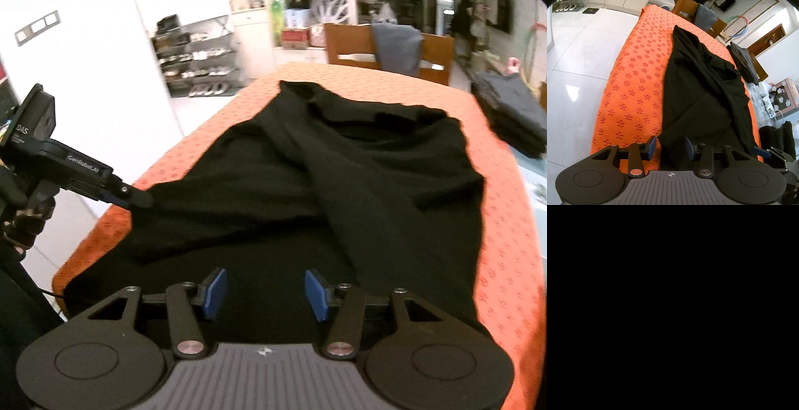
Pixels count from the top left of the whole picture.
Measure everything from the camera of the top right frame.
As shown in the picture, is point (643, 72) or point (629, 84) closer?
point (629, 84)

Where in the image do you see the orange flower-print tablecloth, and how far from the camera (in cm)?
(635, 88), 19.9 cm

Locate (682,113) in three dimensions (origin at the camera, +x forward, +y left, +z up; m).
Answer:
(0.217, -0.021, -0.005)

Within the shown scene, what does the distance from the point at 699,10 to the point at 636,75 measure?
2.161 feet

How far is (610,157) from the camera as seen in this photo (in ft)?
0.24

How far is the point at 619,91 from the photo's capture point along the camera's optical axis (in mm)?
177

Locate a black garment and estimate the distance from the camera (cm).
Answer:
(704,101), 25.6 cm

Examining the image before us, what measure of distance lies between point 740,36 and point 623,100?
324.8 centimetres

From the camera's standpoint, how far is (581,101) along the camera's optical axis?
2.506ft

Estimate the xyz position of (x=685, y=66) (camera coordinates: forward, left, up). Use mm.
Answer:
(277, -36, 110)

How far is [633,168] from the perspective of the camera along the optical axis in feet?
0.21

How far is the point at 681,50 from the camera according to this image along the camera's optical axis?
0.28 meters

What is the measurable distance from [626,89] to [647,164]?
123mm

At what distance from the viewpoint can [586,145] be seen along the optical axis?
2.223 feet

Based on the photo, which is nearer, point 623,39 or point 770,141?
point 770,141

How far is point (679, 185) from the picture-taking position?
1.94 inches

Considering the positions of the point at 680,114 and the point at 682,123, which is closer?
the point at 682,123

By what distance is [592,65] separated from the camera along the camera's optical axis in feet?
3.00
